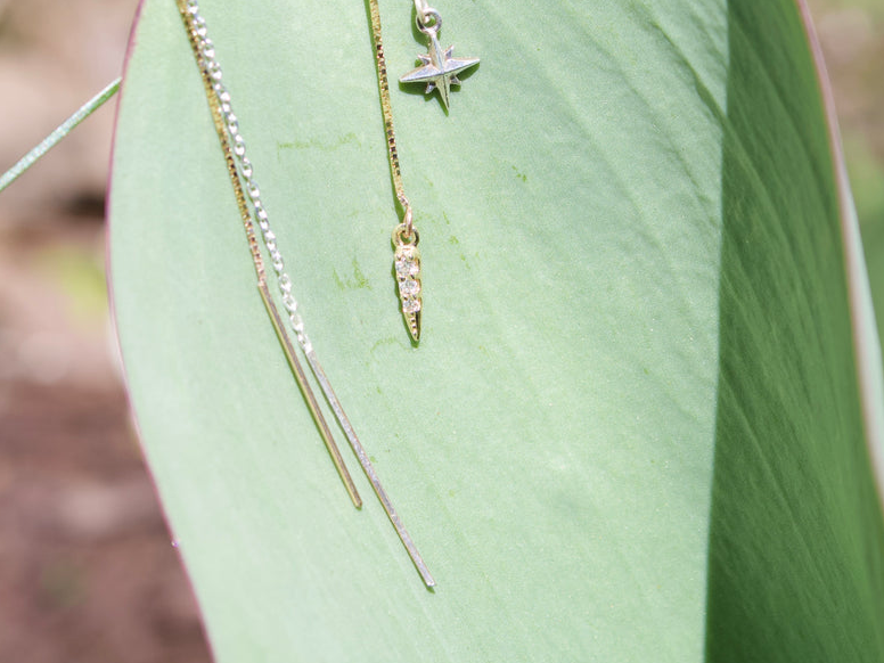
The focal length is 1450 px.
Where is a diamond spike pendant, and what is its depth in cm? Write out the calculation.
Pixel: (408, 278)
Endpoints: (403, 226), (415, 341)
Span in pixels = √((415 − 403)² + (341 − 226)²) = 116 px
Actual span ≈ 1.1 cm
Distance from the camera = focal length × actual span / span in pixels = 1450 × 1.1 / 116 = 13.8 cm
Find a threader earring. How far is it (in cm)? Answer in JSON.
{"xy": [272, 247], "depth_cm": 13.3}
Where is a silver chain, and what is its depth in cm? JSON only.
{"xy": [239, 149], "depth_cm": 13.1}
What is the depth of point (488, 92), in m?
0.14
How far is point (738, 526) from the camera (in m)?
0.14
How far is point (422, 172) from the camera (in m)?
0.14
